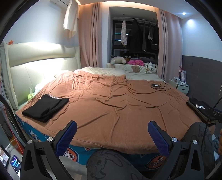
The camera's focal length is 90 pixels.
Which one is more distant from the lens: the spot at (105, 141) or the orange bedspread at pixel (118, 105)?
The orange bedspread at pixel (118, 105).
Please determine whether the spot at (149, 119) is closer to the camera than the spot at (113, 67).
Yes.
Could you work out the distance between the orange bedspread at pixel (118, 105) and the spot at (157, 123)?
29.6 cm.
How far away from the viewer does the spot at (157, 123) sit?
39.9 cm.
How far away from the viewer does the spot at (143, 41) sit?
176.0 cm.
